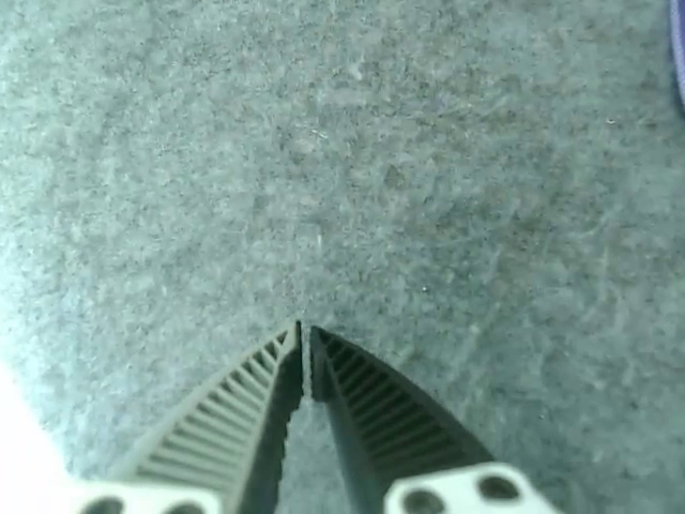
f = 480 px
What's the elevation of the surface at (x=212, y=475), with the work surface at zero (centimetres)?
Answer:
7.1
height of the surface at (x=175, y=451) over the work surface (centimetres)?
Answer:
6.6
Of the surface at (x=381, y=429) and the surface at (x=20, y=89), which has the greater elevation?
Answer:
surface at (x=381, y=429)
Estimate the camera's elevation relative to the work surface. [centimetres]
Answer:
15.6
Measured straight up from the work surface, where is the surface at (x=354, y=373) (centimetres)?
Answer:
4.1
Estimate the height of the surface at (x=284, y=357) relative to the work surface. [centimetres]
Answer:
3.8
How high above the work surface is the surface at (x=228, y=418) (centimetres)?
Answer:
5.8
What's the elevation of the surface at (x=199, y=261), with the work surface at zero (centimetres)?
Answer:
0.0
